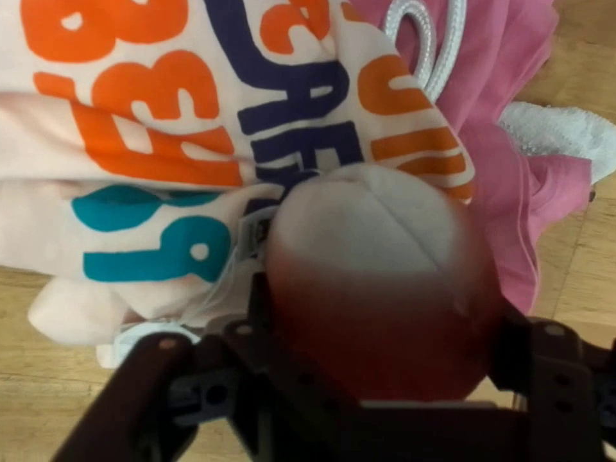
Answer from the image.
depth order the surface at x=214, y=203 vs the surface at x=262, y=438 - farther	surface at x=214, y=203
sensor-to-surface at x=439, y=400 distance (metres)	0.14
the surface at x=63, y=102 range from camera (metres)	0.19
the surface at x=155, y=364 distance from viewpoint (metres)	0.10
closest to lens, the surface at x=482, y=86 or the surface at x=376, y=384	surface at x=376, y=384
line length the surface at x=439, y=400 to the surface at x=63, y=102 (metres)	0.18
